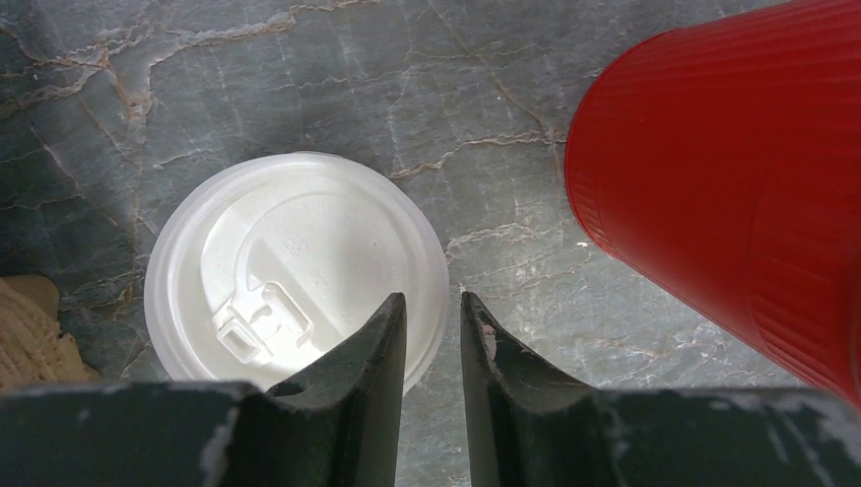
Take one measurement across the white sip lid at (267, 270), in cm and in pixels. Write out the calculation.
Physical size ≈ 10.8 cm
Edge pixels: (148, 269), (447, 273)
Size in pixels = √((447 - 148)² + (273 - 269)²) = 299 px
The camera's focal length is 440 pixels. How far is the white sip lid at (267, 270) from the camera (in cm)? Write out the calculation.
Depth = focal length × physical size / size in pixels = 440 × 10.8 / 299 = 15.9 cm
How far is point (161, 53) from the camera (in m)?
0.16
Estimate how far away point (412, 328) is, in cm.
16.9
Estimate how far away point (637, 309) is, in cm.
22.0
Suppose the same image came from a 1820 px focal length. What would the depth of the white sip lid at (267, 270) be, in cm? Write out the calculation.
Depth = focal length × physical size / size in pixels = 1820 × 10.8 / 299 = 65.7 cm
